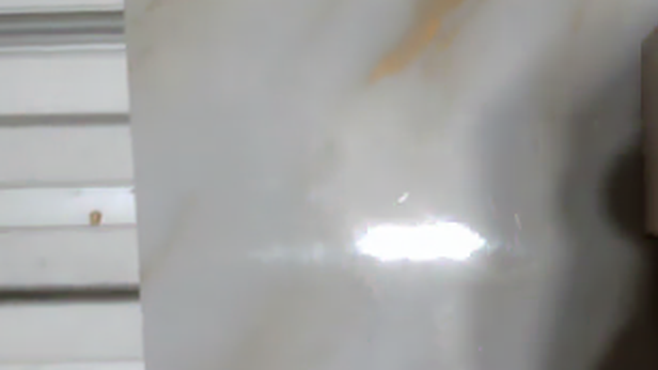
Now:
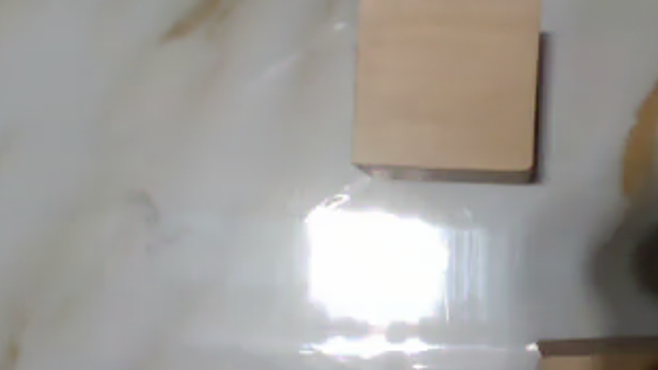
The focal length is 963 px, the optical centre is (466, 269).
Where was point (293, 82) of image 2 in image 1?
[535, 118]
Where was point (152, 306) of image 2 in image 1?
out of view
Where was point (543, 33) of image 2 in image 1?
out of view
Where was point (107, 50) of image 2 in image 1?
[302, 92]
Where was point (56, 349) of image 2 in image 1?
out of view
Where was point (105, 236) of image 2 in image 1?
[314, 321]
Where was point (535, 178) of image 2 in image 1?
out of view
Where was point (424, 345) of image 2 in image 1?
out of view
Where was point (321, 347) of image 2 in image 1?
out of view
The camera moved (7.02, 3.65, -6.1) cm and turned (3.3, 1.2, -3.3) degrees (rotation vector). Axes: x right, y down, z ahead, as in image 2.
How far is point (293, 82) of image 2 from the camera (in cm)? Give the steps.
Same point in image 1: (535, 118)
Lens distortion: small
Corrected for the turn = (535, 118) rotated by (-3.3, -1.2, 3.3) degrees = (521, 178)
Shift in x = 521 - 293 = 228 px
Pixels from centre = 521 - 466 = 55 px
Depth = (focal length × move right - pixels from centre × move ahead) / shift = (963 × 7.02 - 55 × (-6.1)) / 228 = (6760.26 - (-335.5)) / 228 = 7095.76 / 228 = 31.1 cm
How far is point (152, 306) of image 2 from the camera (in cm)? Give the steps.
Same point in image 1: out of view, so can't triangulate
Depth ≈ 31.4 cm
